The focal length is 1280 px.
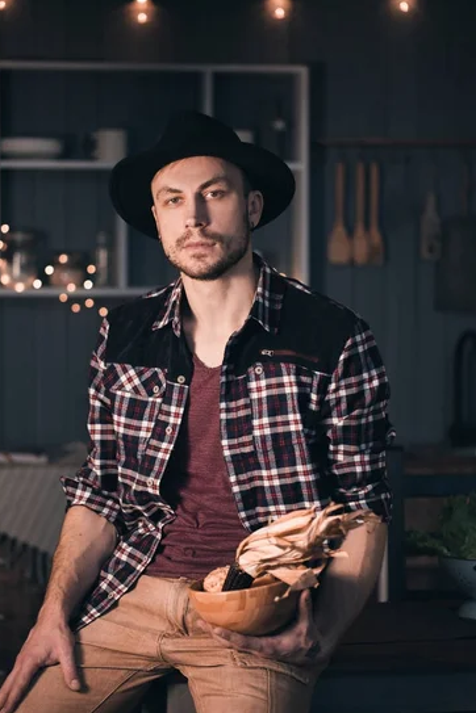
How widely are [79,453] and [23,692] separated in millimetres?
2767

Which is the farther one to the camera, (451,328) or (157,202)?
(451,328)

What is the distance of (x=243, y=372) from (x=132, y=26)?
11.0 ft

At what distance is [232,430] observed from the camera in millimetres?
2062

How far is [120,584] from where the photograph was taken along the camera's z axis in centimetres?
208

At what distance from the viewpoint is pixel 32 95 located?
5.12 meters

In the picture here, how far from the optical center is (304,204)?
5095 mm

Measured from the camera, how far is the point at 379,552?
6.65ft

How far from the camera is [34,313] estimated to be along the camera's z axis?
17.0 ft

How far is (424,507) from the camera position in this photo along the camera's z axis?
4.19 m

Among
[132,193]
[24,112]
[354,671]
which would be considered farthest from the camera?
[24,112]

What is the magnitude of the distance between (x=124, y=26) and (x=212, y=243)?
325 centimetres

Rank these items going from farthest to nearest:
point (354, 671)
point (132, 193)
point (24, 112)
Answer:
point (24, 112) > point (132, 193) > point (354, 671)

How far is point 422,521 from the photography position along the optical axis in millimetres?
4174

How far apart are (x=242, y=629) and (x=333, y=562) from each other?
0.27 meters

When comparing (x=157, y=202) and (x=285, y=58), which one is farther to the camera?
(x=285, y=58)

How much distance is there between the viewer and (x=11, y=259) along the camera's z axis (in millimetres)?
5053

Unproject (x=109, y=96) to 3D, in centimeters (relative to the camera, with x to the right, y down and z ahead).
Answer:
(-51, -105, 515)

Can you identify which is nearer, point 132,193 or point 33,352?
point 132,193

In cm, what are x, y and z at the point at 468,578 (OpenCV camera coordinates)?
(38, 37, 214)

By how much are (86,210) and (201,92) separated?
662 millimetres

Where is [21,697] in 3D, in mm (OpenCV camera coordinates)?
(-328, 518, 1938)

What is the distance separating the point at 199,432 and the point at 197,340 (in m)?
0.17
